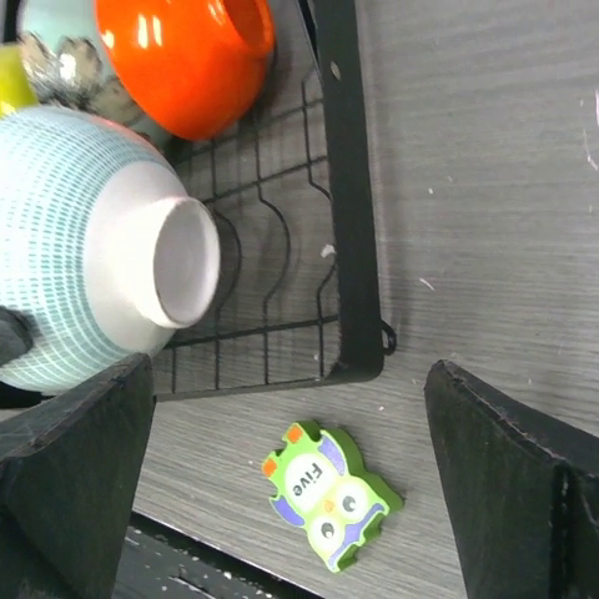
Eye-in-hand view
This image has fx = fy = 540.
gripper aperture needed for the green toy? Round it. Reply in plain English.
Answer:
About 6 centimeters, judging by the image.
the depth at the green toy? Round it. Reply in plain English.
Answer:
28 centimeters.
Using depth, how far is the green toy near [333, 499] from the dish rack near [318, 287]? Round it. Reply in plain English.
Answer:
Just about 11 centimeters.
